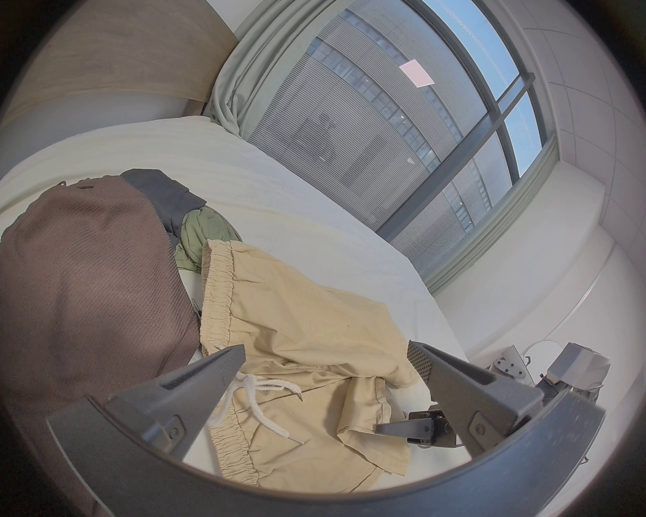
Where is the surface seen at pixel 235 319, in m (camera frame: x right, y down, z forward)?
(-0.091, 0.063, 0.166)

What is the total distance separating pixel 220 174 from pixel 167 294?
393 mm

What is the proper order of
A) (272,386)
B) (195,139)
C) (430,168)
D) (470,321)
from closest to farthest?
(272,386)
(195,139)
(430,168)
(470,321)

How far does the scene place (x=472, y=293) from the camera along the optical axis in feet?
5.154

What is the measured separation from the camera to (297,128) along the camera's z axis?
3.149ft

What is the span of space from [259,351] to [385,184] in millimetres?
1438

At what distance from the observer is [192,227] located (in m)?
0.202

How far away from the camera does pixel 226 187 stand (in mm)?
382

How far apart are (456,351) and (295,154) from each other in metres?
1.509

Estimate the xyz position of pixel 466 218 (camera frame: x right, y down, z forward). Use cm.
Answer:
(147.1, -41.5, 144.7)

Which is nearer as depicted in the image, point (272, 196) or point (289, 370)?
point (289, 370)

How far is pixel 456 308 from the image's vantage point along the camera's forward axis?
1.663 m

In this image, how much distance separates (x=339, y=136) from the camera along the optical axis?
1.030 meters

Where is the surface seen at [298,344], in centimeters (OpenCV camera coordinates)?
(-2.7, 9.8, 18.6)

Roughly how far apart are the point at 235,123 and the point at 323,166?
63.9 centimetres

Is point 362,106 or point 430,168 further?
point 430,168

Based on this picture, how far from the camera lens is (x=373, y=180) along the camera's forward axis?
126.0 centimetres

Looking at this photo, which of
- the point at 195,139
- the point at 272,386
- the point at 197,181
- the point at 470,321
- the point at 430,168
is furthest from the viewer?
the point at 470,321

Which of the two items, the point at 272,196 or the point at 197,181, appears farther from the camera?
the point at 272,196

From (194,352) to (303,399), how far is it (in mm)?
130

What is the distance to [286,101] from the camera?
33.04 inches

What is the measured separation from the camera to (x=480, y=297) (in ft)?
4.904

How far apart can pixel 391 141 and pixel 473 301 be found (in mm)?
1843
